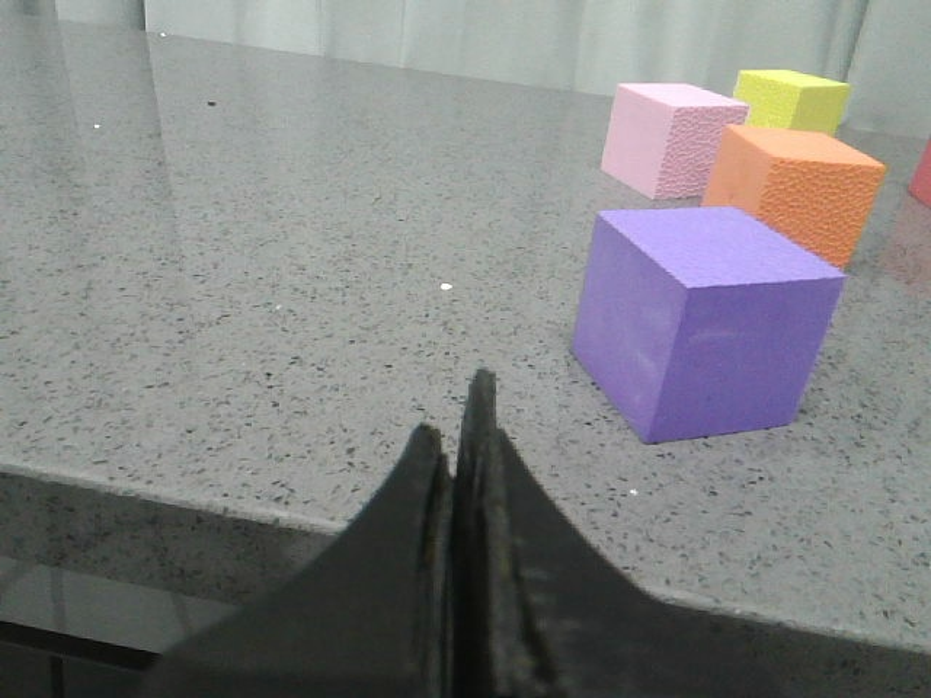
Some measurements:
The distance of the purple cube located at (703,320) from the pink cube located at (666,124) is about 25.8 centimetres.
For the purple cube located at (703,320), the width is 8.1 centimetres.
